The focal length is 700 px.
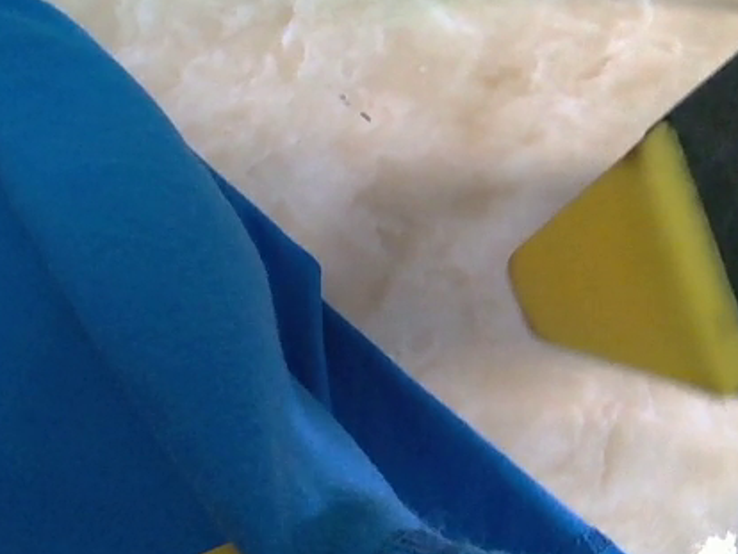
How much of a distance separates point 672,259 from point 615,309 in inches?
0.57

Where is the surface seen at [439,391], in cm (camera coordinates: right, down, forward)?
(2.6, 4.3, 26.7)

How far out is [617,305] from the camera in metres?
0.10

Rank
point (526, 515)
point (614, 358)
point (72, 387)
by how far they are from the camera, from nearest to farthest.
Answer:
point (614, 358), point (526, 515), point (72, 387)

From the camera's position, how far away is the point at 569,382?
0.884 feet

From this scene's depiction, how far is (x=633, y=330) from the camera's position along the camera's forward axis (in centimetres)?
9.6

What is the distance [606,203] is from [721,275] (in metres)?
0.02

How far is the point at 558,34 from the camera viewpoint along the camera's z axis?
0.35 meters

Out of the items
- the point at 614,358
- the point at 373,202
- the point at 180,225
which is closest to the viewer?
the point at 614,358

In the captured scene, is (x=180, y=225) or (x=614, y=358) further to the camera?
(x=180, y=225)

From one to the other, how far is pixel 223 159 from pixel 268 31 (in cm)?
8.1

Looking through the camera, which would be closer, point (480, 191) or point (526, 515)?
point (526, 515)

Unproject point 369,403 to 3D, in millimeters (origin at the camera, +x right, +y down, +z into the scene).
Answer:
(0, 47, 259)

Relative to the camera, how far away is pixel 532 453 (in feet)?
0.84

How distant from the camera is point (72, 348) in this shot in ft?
0.89

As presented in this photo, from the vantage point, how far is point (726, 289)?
0.273ft

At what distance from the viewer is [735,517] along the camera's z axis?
24.7 centimetres

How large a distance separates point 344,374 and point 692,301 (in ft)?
0.62

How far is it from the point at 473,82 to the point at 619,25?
8.1 centimetres

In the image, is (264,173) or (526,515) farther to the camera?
(264,173)

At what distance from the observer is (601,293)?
100mm

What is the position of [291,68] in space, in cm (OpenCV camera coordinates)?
(-3.8, -10.1, 34.3)

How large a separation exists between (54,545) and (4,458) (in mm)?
40
